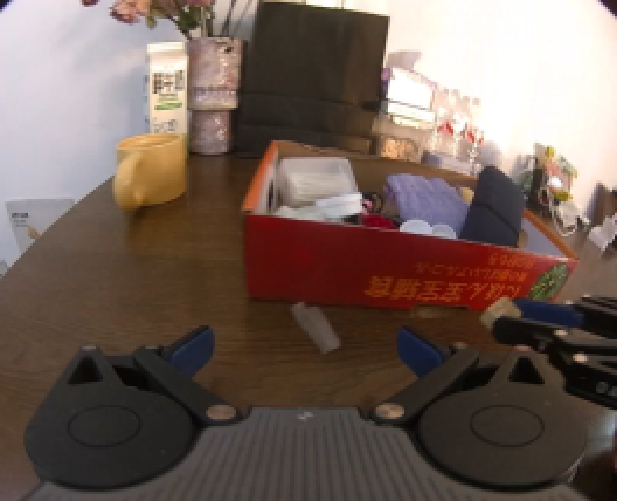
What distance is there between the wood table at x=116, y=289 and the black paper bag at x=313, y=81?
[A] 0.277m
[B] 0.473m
[B]
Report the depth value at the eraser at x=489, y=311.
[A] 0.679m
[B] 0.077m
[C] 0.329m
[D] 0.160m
[D]
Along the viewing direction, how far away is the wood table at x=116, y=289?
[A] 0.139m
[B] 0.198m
[B]
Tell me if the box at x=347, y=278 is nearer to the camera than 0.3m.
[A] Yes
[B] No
[A]
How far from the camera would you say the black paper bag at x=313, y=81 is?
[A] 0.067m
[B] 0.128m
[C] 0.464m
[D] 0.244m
[C]
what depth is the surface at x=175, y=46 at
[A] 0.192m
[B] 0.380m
[B]
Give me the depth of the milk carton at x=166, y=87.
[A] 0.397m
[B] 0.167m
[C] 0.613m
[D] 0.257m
[A]
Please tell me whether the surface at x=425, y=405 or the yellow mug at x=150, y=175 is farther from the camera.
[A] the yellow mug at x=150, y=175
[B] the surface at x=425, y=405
[A]
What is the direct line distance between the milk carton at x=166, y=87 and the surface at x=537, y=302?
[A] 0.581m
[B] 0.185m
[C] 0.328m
[A]
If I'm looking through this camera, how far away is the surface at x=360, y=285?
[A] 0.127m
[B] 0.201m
[B]
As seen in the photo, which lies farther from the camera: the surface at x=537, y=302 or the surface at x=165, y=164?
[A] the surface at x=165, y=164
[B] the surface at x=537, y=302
[A]
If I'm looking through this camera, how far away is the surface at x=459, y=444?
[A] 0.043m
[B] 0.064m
[A]
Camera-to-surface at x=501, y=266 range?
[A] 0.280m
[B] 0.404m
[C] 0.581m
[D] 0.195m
[D]
